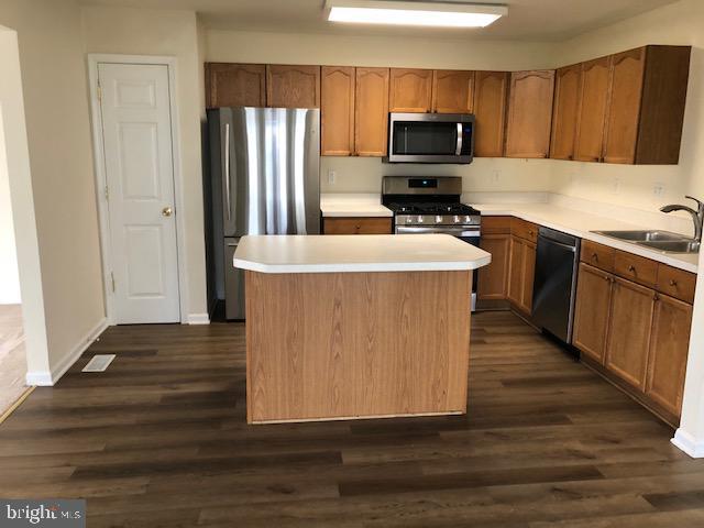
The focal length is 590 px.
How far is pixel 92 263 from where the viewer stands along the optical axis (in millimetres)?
4355

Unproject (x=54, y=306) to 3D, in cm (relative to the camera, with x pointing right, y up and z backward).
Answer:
(-182, -26, -360)

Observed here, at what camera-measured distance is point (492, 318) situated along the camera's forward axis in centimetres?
498

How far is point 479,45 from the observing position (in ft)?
17.3

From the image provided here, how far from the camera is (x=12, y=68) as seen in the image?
124 inches

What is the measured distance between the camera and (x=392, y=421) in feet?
10.2

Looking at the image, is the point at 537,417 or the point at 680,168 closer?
the point at 537,417

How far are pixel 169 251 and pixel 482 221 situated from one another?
2587mm

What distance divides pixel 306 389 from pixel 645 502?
63.3 inches

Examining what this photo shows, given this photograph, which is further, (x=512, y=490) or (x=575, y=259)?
(x=575, y=259)

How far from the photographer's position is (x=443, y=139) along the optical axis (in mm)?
5043

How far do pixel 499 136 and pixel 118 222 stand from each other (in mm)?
3287

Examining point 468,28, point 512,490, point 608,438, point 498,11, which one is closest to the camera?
point 512,490

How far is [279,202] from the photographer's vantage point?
4.66 meters

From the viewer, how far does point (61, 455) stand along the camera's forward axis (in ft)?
8.95

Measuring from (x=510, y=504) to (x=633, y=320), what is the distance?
1.51 meters

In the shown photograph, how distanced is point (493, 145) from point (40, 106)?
11.7ft

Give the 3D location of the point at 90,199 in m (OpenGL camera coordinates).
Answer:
(-1.92, 0.47, -4.32)

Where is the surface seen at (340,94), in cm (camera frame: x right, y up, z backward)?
(-10, 143, -495)

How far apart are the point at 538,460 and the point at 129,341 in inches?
117

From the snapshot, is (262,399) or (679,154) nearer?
(262,399)

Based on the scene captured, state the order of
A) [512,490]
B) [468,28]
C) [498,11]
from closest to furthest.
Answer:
[512,490], [498,11], [468,28]

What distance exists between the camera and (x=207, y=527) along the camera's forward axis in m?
2.24
